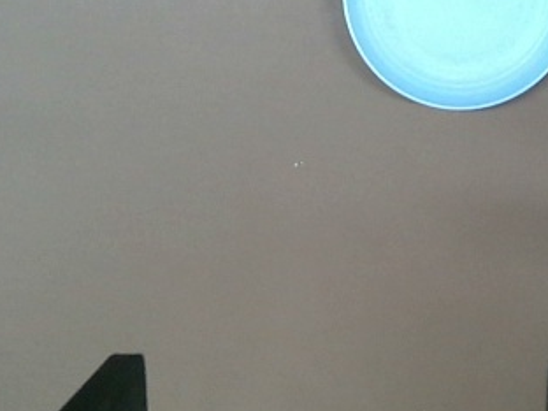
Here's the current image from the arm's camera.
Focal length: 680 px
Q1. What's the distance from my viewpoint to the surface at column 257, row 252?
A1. 670 millimeters.

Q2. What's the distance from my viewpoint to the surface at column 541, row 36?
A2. 542 millimeters.

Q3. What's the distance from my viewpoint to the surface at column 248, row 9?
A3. 602 millimeters.

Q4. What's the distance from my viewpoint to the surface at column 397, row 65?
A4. 577 millimeters.

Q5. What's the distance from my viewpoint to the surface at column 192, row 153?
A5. 654 millimeters.

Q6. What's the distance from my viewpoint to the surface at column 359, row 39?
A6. 568 millimeters.

